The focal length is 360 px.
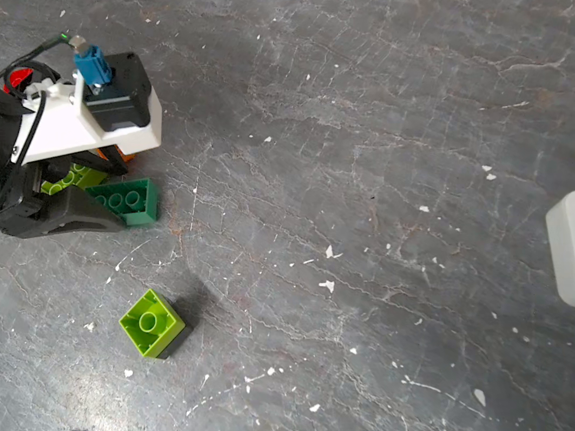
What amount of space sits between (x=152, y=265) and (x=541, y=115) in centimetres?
32.5

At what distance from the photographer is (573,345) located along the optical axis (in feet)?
0.83

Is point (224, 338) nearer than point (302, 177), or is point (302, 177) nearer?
point (224, 338)

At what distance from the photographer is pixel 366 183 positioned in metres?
0.31

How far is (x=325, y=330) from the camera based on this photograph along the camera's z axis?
0.875 ft

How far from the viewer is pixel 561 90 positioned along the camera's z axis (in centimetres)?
32.4

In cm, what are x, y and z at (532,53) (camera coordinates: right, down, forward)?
(19.3, -12.0, 33.9)

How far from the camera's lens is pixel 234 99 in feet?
1.16

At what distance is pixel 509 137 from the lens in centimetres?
31.3

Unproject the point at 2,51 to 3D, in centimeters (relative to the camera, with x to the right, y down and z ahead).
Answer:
(-35.9, -19.4, 42.0)

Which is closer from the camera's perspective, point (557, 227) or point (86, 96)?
point (86, 96)

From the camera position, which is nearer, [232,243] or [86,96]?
[86,96]

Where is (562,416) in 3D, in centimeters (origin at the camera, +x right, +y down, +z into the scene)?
(16.2, 11.3, 24.0)

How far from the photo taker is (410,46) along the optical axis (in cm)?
35.5

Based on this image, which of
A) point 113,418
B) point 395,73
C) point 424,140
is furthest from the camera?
point 395,73

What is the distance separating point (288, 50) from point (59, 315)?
312mm

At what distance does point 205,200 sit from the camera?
1.032 ft

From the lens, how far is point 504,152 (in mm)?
308

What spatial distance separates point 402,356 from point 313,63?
250mm

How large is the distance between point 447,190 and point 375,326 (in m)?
0.11

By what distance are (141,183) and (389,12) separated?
0.27 meters

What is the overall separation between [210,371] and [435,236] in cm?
19.1

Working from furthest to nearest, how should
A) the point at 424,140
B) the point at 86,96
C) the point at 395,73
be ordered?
the point at 395,73 > the point at 424,140 > the point at 86,96
